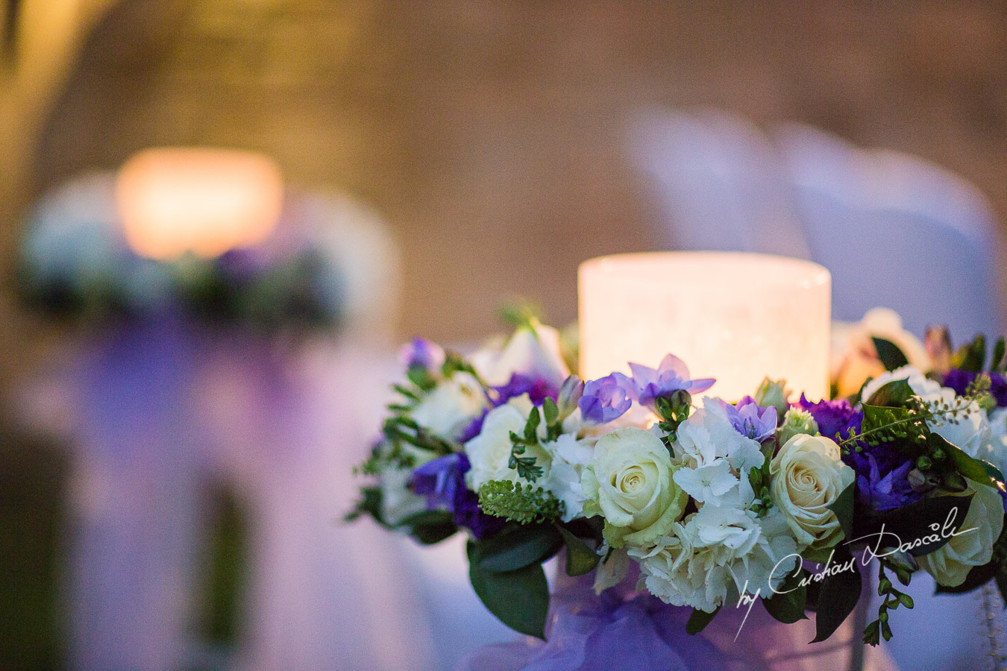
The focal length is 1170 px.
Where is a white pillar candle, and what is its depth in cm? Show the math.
Location: (709, 318)
Edge pixels: (580, 306), (828, 330)
Size in pixels = √((828 − 580)² + (330 − 306)²) = 249 px
Actual size ≈ 14.1 cm
Depth = focal length × actual size / size in pixels = 1170 × 14.1 / 249 = 66.3 cm
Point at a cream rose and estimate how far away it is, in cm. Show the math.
Location: (632, 487)
Edge pixels: (619, 429), (646, 543)
Size in pixels = √((646 − 619)² + (543 − 429)²) = 117 px
Actual size ≈ 5.8 cm
Depth = focal length × actual size / size in pixels = 1170 × 5.8 / 117 = 58.0 cm
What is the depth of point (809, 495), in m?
0.556
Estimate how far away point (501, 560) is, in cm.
60.9
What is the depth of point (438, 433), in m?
0.668
